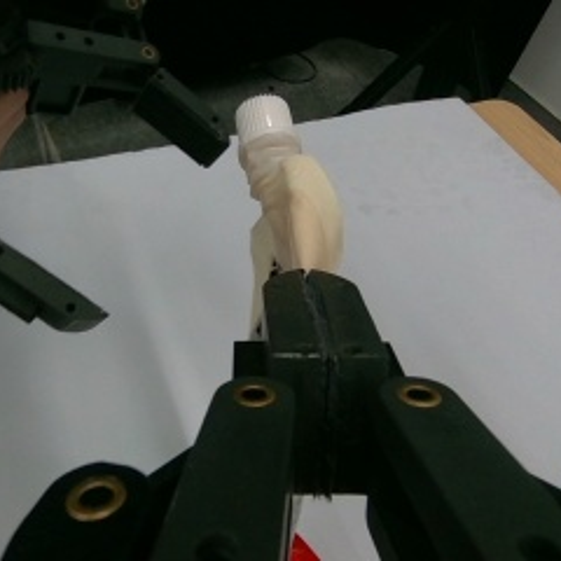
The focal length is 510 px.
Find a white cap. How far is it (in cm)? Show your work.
Position in the image: (262, 115)
Edge pixels: (238, 122), (288, 112)
Apparent span = √((288 − 238)² + (122 − 112)²) = 51 px
Real span ≈ 1.3 cm
Depth = focal length × real span / apparent span = 510 × 1.3 / 51 = 13.0 cm
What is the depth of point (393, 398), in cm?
6.8
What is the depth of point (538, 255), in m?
0.398
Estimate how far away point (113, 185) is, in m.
0.407
